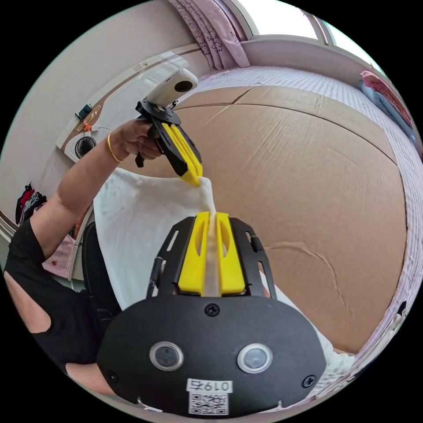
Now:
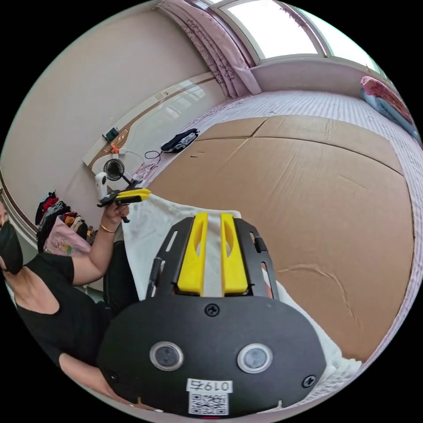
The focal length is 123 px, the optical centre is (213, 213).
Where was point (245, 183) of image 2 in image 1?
[221, 149]
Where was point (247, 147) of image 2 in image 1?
[227, 113]
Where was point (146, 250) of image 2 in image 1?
[116, 230]
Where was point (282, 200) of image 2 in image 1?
[263, 167]
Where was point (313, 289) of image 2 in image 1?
[299, 272]
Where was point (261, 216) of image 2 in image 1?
[238, 184]
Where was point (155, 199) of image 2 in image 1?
[124, 174]
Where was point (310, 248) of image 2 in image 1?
[296, 223]
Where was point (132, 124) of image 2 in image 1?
[106, 99]
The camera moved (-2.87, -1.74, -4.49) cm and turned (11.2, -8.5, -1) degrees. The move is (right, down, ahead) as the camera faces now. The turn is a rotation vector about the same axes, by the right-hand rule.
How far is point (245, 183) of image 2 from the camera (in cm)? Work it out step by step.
Same point in image 1: (221, 149)
Lens distortion: too large to triangulate
Depth by eye ~ 38.5 cm
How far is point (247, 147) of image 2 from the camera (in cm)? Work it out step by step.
Same point in image 1: (227, 113)
Lens distortion: too large to triangulate
Depth by eye ~ 50.5 cm
